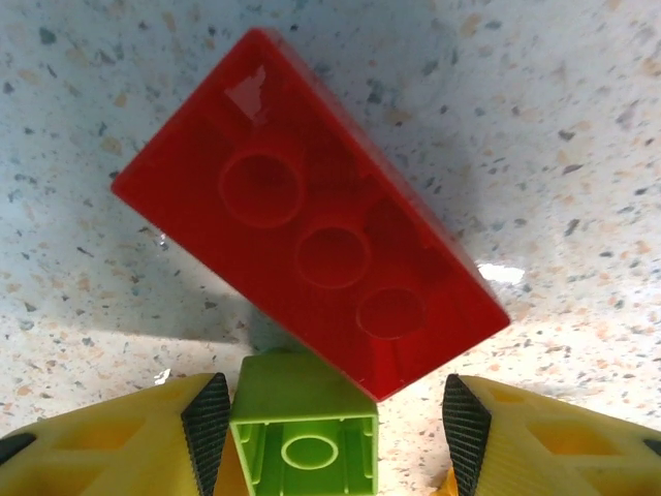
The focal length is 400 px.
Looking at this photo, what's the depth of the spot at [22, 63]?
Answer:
Around 7.1 cm.
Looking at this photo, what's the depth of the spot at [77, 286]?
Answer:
Around 9.5 cm.
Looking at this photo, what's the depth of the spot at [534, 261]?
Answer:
Around 9.4 cm.
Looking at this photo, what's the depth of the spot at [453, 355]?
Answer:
Around 7.6 cm.
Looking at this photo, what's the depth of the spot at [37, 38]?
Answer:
Around 6.9 cm.
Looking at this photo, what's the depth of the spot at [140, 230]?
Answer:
Around 8.8 cm.
